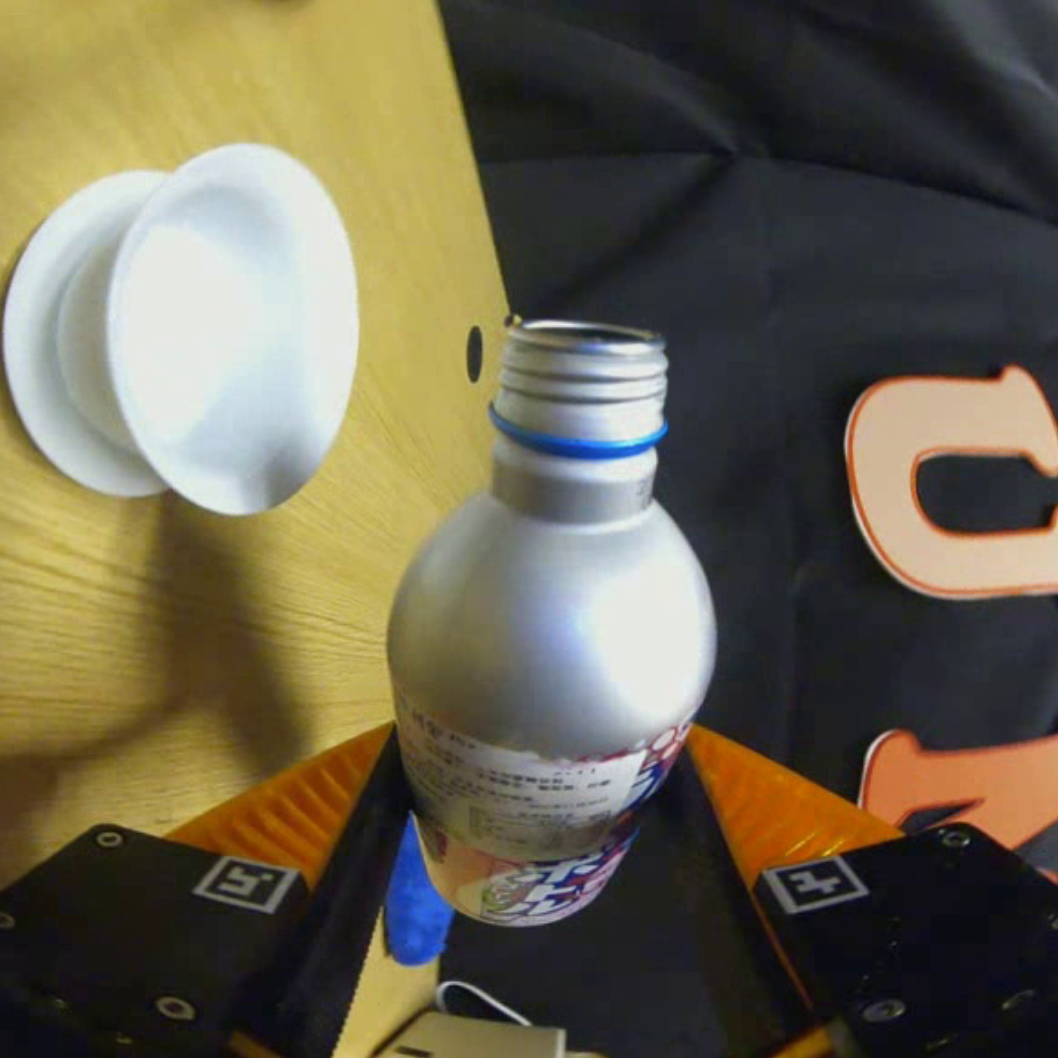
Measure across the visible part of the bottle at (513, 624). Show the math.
Physical span ≈ 5.4 cm
Edges: (389, 624), (713, 624)
Span in pixels = 713 − 389 = 324 px
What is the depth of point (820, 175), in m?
0.61
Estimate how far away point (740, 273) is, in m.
0.60
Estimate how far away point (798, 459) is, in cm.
50.4
